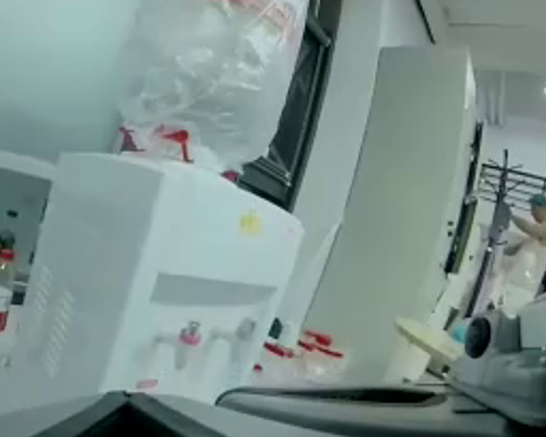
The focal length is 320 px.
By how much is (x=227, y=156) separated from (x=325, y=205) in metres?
1.185

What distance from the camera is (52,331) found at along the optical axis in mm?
335

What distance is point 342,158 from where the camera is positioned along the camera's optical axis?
1612mm

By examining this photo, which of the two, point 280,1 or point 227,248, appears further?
point 280,1

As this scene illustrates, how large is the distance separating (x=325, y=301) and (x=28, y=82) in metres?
1.425

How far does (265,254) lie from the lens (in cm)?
44.0

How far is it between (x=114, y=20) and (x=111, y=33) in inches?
1.77

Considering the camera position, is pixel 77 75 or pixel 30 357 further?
pixel 77 75

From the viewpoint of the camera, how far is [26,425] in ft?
0.190

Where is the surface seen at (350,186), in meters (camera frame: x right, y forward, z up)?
(0.354, 1.570, 0.143)

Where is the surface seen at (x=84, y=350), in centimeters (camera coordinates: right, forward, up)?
(-19.3, 28.9, -14.8)

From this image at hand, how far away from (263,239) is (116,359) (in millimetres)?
233

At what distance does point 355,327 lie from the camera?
1.420 metres

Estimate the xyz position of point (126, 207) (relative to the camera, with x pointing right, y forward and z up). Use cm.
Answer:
(-14.2, 29.8, 1.2)

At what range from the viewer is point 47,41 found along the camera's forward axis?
27.34 inches

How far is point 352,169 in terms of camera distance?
62.03 inches

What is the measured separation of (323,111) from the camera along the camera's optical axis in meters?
1.711

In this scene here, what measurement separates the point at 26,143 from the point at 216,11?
0.690 m

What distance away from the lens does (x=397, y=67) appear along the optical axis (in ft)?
5.147

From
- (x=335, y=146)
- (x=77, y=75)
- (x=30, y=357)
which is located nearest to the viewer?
(x=30, y=357)

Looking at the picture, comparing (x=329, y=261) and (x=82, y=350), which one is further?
(x=329, y=261)

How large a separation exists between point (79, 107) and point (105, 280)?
767 millimetres

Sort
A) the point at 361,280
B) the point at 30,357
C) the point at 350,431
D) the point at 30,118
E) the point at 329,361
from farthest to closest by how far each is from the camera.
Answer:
the point at 361,280 > the point at 329,361 > the point at 30,118 > the point at 30,357 > the point at 350,431
